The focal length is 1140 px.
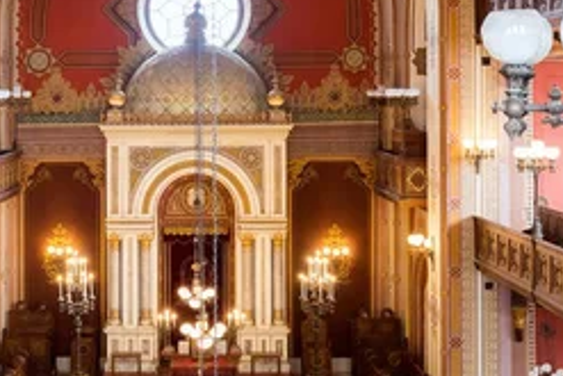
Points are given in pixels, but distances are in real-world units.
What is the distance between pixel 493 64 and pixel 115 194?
323 inches

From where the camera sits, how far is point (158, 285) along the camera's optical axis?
23.6 m

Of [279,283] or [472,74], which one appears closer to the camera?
[472,74]

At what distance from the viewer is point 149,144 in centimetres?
2301

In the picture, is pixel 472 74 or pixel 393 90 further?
pixel 393 90

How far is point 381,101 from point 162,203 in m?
5.05

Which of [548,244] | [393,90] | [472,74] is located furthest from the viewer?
[393,90]

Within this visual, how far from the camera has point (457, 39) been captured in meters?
18.9

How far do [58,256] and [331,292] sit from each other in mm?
6091

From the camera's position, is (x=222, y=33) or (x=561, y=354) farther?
(x=222, y=33)

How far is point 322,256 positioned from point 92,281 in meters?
4.88

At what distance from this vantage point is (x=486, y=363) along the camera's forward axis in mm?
19239

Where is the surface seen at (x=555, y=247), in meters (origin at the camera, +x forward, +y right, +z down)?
(15.78, 3.61, 0.77)

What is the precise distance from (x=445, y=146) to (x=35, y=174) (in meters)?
9.61

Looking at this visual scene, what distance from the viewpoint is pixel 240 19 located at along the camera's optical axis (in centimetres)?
2478

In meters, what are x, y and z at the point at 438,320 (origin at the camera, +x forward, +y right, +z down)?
(19.77, 2.61, 2.20)

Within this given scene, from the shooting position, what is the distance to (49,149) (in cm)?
2415

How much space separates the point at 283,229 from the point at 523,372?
234 inches

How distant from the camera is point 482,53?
19.0m

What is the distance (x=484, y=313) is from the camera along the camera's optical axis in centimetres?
1921

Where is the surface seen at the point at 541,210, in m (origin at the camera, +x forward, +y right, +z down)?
(18.69, 4.08, 0.34)

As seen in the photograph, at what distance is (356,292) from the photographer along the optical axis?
25.2m

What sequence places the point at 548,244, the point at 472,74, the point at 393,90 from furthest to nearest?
1. the point at 393,90
2. the point at 472,74
3. the point at 548,244
